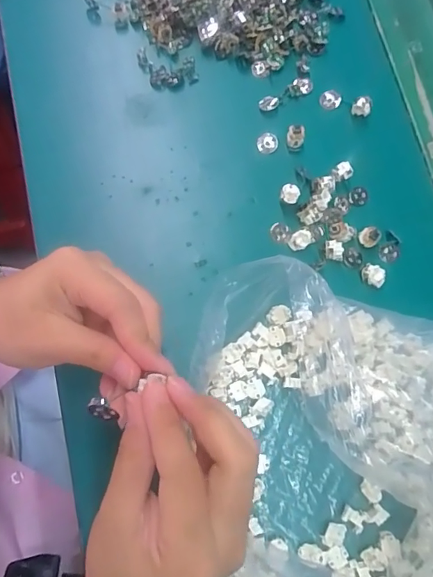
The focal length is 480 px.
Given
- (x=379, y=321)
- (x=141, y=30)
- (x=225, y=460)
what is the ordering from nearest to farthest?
(x=225, y=460) < (x=379, y=321) < (x=141, y=30)

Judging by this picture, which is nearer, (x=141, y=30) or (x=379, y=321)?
(x=379, y=321)

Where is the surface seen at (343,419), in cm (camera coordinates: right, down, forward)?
(8.5, 8.9, 33.0)

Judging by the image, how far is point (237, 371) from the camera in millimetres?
329

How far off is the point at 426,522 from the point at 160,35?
0.402 metres

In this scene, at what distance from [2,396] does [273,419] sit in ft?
0.876

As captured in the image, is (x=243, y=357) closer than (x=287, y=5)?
Yes

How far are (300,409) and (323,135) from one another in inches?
8.40

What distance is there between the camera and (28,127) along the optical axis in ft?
1.186

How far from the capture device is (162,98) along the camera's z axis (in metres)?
0.382

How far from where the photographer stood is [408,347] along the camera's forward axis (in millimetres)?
340

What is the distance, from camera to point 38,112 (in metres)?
0.366

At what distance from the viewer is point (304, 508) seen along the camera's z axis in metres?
0.320

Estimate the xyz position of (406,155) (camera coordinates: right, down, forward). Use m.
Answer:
(0.147, -0.104, 0.383)

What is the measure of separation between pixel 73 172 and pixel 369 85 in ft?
0.811

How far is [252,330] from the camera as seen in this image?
33.6cm

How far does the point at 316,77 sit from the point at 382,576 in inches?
14.30

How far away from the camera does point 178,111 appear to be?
0.382 meters

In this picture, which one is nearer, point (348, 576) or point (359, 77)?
point (348, 576)

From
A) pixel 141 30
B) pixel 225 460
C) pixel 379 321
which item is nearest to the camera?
pixel 225 460

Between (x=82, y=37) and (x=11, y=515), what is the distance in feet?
1.373

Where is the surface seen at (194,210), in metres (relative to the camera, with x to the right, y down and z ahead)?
(-0.018, -0.060, 0.363)

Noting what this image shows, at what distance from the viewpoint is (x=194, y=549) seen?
0.622ft
